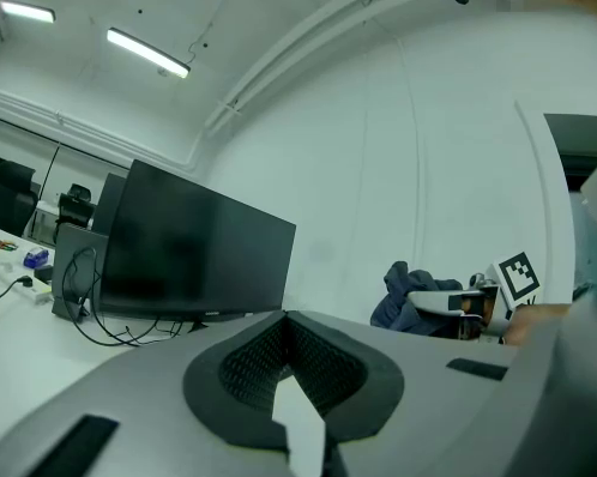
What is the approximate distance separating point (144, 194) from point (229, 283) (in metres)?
0.349

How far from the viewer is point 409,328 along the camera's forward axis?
205 millimetres

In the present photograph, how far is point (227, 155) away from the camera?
2.613 meters

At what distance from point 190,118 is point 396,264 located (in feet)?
12.538

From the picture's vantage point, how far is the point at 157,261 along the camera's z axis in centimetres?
36.9

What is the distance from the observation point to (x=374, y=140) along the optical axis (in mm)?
892

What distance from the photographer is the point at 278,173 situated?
4.801 ft

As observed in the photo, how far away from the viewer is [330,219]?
98.0 cm

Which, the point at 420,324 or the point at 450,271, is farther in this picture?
the point at 450,271

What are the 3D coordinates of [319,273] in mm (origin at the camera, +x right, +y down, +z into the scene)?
(110, 185, 940)

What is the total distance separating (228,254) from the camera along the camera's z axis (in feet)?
1.729

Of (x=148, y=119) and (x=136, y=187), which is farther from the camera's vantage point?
(x=148, y=119)

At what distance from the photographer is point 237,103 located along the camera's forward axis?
1974 millimetres

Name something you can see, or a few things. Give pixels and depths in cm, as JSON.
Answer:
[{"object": "monitor", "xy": [193, 241], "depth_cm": 43.9}, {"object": "cloth", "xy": [393, 308], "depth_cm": 24.2}]

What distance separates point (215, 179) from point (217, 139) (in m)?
1.009

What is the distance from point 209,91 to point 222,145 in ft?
3.382

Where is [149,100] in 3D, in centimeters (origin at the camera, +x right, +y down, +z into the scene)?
(-252.5, -235.2, 197.9)

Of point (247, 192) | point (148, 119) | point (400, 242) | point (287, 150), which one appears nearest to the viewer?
point (400, 242)
